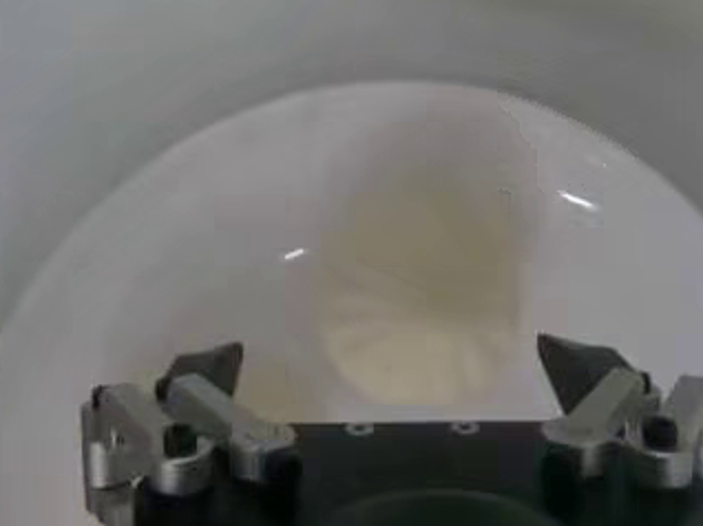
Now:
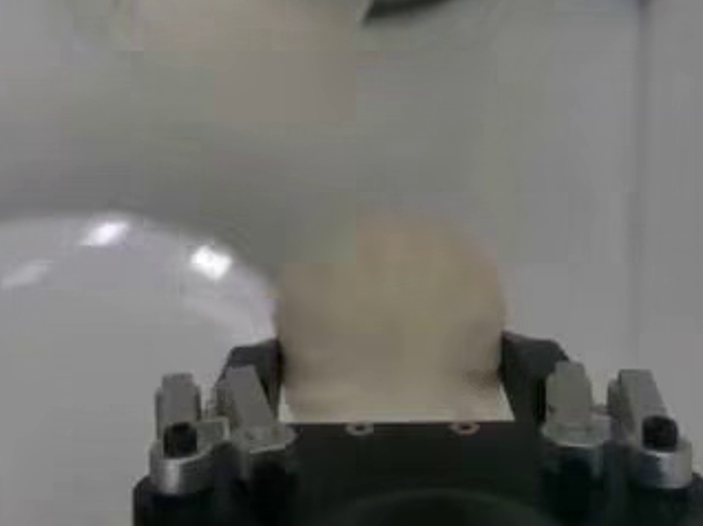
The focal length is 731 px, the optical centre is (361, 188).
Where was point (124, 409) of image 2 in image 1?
[470, 372]
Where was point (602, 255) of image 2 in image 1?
out of view
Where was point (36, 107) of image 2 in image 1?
out of view
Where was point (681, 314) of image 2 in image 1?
out of view
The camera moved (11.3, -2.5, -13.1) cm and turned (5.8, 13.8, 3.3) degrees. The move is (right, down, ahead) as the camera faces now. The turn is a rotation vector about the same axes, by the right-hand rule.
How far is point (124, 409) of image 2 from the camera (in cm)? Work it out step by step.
In image 1: (470, 372)
Lens distortion: small
With the camera's turn undone = (470, 372) rotated by (-5.8, -13.8, -3.3) degrees = (306, 450)
Parallax in x = 306 - 124 = 182 px
Pixels from centre = 306 - 361 = -55 px
Depth = (focal length · move right - pixels from centre · move ahead) / parallax = (731 · 11.3 - (-55) · (-13.1)) / 182 = (8260.3 - 720.5) / 182 = 7539.8 / 182 = 41.4 cm
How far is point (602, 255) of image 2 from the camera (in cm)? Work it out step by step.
In image 1: out of view, so can't triangulate
Depth by eye ≈ 55.1 cm
